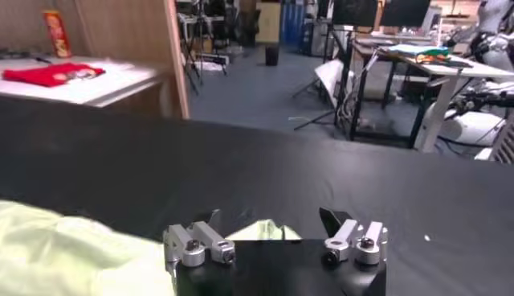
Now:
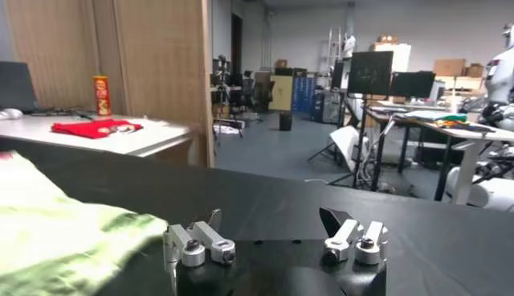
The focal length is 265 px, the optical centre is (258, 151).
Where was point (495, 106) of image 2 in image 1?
[483, 37]
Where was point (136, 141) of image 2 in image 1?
[97, 88]
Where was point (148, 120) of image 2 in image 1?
[111, 62]
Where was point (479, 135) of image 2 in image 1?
[455, 71]
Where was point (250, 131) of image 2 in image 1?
[234, 67]
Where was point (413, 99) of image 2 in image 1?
[404, 29]
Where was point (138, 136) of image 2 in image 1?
[100, 81]
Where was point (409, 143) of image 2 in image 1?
[395, 77]
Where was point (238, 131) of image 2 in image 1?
[222, 68]
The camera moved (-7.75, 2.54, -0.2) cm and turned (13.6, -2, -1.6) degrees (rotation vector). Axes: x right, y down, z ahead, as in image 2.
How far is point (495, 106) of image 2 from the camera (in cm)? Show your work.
Match in image 1: (483, 37)
Lens distortion: small
With the camera's turn undone = (483, 37) rotated by (-13.6, 2, 1.6) degrees = (486, 110)
Shift in x = 486 - 495 = -9 px, too small to triangulate
Estimated depth ≈ 203.3 cm
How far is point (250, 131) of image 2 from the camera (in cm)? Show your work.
Match in image 1: (234, 67)
Lens distortion: small
With the camera's turn undone = (234, 67) rotated by (-13.6, 2, 1.6) degrees = (246, 132)
Shift in x = 246 - 250 = -4 px, too small to triangulate
Estimated depth ≈ 507.0 cm
